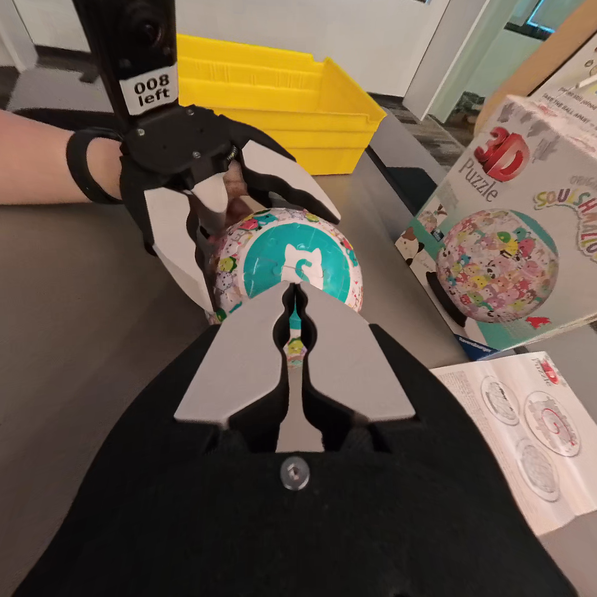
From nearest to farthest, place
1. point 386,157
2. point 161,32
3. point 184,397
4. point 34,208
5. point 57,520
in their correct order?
point 184,397 → point 161,32 → point 57,520 → point 34,208 → point 386,157

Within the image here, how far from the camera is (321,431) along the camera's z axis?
2.96 inches

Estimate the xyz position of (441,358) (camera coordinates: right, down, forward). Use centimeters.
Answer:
(16.7, 7.0, 29.3)

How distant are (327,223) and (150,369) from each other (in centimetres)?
19.5

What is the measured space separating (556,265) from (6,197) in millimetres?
527

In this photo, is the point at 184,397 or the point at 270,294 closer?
the point at 184,397

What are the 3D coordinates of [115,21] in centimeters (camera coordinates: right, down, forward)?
(-8.7, -13.2, 11.9)

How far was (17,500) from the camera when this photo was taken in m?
0.162

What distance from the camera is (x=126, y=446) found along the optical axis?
0.058 metres

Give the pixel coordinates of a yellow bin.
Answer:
(274, 106)

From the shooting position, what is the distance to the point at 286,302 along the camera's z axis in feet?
0.381

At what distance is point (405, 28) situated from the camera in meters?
2.397

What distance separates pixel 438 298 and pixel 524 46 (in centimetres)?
446.8

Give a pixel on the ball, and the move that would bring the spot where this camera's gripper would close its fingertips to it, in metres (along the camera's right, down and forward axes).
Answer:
(323, 245), offset (0.017, -0.027, 0.016)

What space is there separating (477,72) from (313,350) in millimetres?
4301

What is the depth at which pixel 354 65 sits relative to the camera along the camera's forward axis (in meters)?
2.505

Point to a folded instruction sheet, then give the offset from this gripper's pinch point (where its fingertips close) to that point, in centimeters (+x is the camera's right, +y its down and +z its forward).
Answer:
(516, 436), offset (22.8, 15.0, 11.4)

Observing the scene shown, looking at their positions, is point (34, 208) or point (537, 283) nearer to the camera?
point (537, 283)

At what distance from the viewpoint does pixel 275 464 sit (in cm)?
5.2

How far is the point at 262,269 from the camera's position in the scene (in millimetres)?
150
